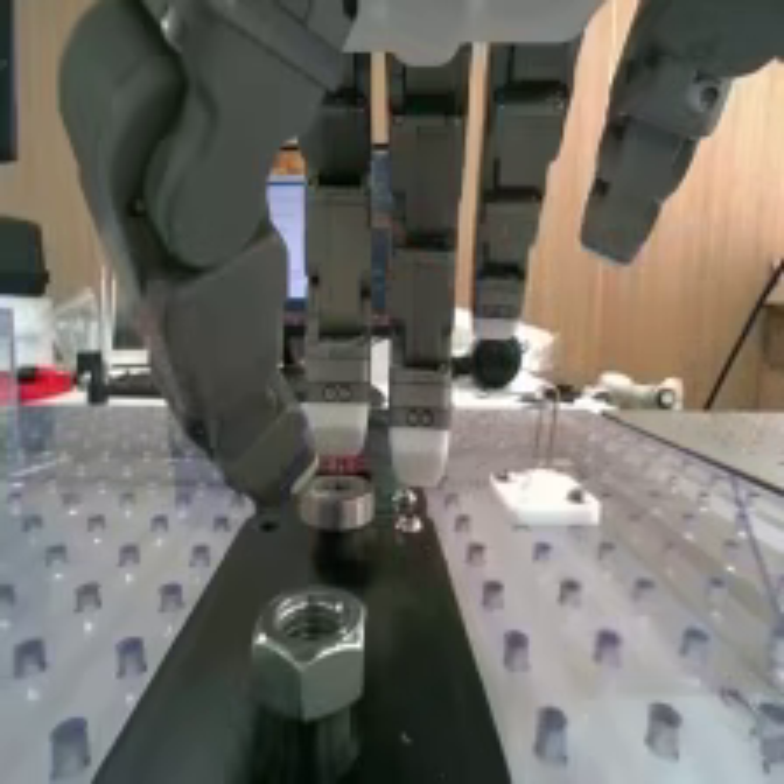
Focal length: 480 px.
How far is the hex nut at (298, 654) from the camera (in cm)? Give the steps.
True size ≈ 1.7 cm
Opposite edges: (253, 654), (362, 654)
Apparent size = 362 - 253 = 109 px
Distance = focal length * true size / apparent size = 480 * 1.7 / 109 = 7.5 cm
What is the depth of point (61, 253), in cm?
255.1
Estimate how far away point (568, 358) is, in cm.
259.7
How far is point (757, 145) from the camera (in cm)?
264.6
